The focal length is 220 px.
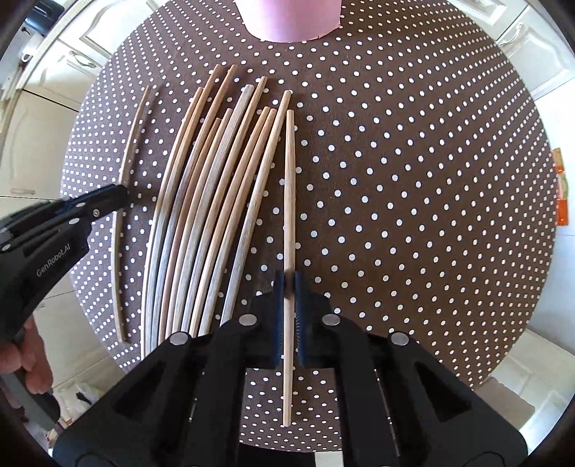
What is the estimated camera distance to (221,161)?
13.7 centimetres

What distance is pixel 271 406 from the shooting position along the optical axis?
0.14 meters

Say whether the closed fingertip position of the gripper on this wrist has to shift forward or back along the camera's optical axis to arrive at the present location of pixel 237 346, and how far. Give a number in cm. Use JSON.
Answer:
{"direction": "back", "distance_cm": 6.6}

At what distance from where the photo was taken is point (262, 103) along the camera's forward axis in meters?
0.14

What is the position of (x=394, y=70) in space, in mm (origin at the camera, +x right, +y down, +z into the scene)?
(79, -113, 124)

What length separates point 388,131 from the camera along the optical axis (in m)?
0.13

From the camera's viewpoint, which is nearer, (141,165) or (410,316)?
(410,316)

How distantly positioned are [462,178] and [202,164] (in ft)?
0.61

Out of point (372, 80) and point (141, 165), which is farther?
point (141, 165)

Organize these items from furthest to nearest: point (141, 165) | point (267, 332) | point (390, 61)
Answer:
point (141, 165) → point (390, 61) → point (267, 332)

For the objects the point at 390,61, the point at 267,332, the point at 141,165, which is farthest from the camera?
the point at 141,165

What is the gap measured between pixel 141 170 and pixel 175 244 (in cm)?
7.1

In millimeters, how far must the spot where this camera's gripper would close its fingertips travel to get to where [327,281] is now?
24

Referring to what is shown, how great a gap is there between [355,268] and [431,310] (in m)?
0.07

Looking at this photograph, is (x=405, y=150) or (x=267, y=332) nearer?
(x=267, y=332)

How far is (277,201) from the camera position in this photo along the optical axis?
137 mm

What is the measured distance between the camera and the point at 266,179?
0.14 metres

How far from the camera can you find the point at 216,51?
13.9 centimetres

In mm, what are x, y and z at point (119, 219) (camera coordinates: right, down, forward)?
(-145, -2, 149)

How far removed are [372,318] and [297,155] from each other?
0.12 meters

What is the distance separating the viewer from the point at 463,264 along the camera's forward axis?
0.403 feet

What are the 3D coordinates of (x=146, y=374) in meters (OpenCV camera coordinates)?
(-0.045, 0.049, 0.047)

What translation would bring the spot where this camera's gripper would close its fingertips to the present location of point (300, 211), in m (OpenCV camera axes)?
(0.006, -0.042, 0.006)

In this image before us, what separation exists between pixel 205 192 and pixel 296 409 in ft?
0.63

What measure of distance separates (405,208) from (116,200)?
19.7cm

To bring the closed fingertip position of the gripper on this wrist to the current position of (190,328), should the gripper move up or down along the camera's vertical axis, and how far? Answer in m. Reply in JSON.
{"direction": "down", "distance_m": 0.043}

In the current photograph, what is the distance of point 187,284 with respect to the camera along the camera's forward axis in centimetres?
14.0
